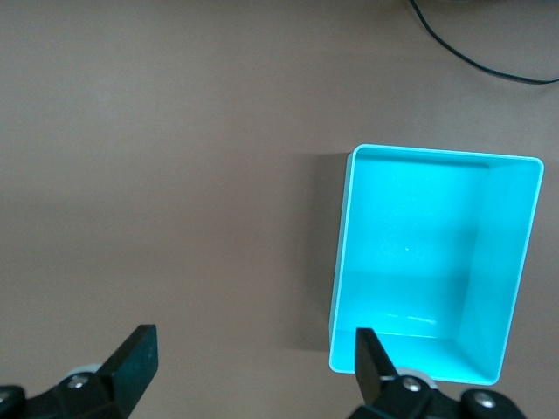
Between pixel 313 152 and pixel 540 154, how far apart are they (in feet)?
1.152

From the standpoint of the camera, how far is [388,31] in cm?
49.5

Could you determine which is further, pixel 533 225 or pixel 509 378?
pixel 509 378

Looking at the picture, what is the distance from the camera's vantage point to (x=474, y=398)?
96mm

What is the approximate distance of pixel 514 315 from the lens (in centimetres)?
56.0

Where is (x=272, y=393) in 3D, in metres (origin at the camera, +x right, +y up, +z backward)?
(-0.015, -0.324, -0.596)

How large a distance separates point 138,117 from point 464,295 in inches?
23.67

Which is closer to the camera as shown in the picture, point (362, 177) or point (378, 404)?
point (378, 404)

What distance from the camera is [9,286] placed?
57.8 centimetres

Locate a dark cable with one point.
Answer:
[471, 62]

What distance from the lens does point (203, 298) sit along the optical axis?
571 mm

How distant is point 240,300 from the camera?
570mm

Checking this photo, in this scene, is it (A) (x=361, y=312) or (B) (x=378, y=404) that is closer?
(B) (x=378, y=404)

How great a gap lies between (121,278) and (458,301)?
566 mm

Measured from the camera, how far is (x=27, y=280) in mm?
576

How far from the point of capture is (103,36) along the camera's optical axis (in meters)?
0.508

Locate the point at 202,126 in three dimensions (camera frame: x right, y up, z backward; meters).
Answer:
(-0.124, 0.132, -0.525)

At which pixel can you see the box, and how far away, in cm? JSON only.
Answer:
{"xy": [428, 262], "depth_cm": 55.0}

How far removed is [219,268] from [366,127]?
0.326 meters
